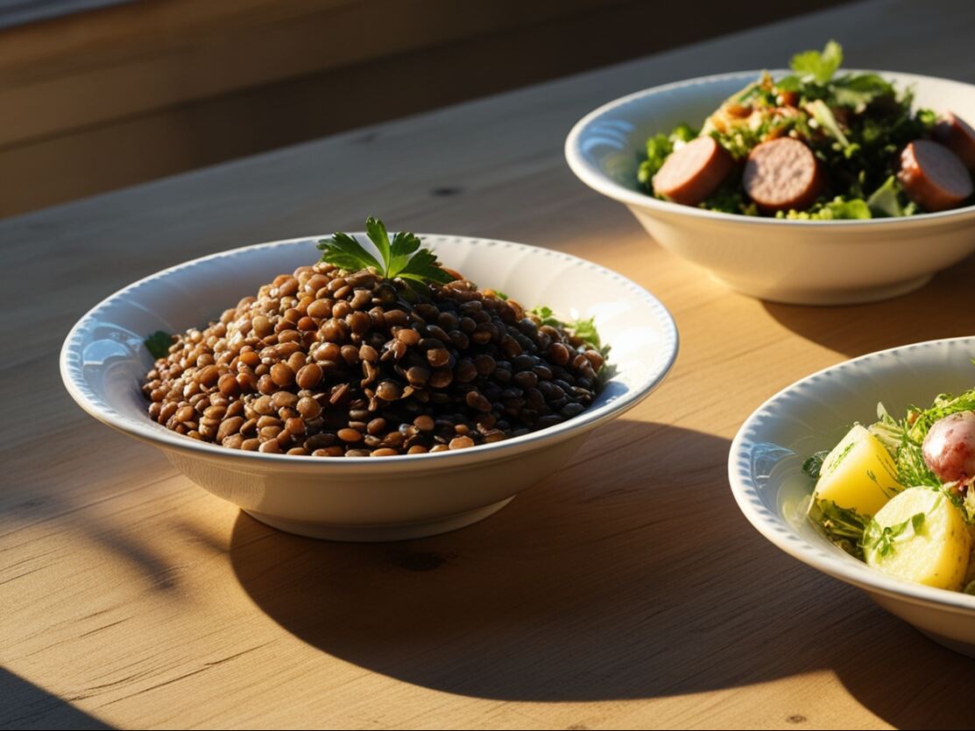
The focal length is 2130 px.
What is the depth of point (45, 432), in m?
0.86
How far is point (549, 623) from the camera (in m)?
0.72
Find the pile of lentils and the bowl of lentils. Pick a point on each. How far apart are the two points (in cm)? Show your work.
Pile of lentils: at (369, 371), depth ≈ 74.2 cm
Bowl of lentils: at (371, 374), depth ≈ 74.2 cm
Difference across the image ≈ 0.1 cm
Depth difference = 74.2 − 74.2 = 0.0 cm
Distance = √(difference across the image² + depth difference²) = √(0.1² + 0.0²) = 0.1 cm
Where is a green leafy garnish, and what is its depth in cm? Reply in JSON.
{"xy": [388, 257], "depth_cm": 77.8}
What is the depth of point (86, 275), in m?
1.02
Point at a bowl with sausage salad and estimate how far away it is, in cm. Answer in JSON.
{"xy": [822, 174], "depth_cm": 96.1}
